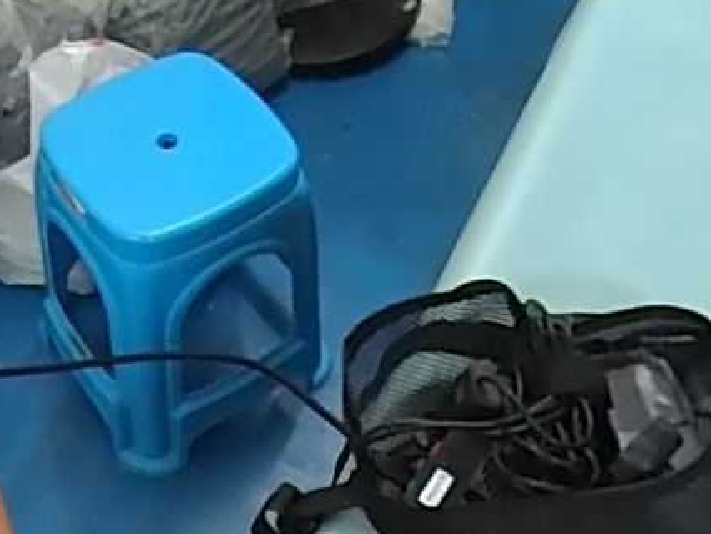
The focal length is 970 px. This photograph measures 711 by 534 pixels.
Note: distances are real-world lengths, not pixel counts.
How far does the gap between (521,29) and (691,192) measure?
3.286 feet

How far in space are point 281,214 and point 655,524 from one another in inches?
28.68

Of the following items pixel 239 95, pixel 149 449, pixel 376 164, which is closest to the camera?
pixel 239 95

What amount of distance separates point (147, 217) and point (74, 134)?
0.483 ft

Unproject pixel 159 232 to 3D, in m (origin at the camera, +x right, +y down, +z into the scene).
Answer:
(-0.226, -0.040, 1.101)

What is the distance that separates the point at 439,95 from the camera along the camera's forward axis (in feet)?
6.306

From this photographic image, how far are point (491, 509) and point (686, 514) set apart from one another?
0.104 meters

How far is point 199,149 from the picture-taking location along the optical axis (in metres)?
1.158

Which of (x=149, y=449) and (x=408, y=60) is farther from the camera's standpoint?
(x=408, y=60)

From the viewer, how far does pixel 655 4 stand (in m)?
0.974

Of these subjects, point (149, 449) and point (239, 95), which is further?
point (149, 449)

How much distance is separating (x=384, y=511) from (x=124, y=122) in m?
0.728

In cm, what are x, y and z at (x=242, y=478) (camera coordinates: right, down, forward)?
(-16.5, 30.9, 139.6)

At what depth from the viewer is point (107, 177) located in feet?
3.719

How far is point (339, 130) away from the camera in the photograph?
1909 millimetres

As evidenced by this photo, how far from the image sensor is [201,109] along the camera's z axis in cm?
118.2

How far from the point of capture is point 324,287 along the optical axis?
5.544ft

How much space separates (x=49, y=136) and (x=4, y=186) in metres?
0.319

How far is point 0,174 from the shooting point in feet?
4.588

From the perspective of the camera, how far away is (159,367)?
4.316ft

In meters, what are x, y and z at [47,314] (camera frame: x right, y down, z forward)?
(-0.456, 0.069, 1.386)

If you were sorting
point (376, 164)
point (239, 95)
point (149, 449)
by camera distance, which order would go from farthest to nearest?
point (376, 164) → point (149, 449) → point (239, 95)
